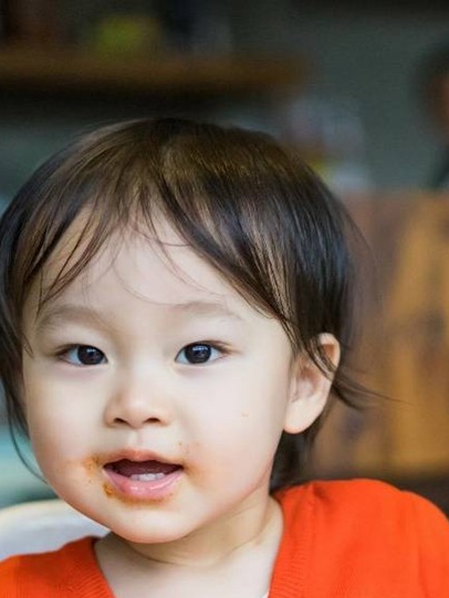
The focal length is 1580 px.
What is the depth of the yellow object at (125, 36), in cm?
338.1
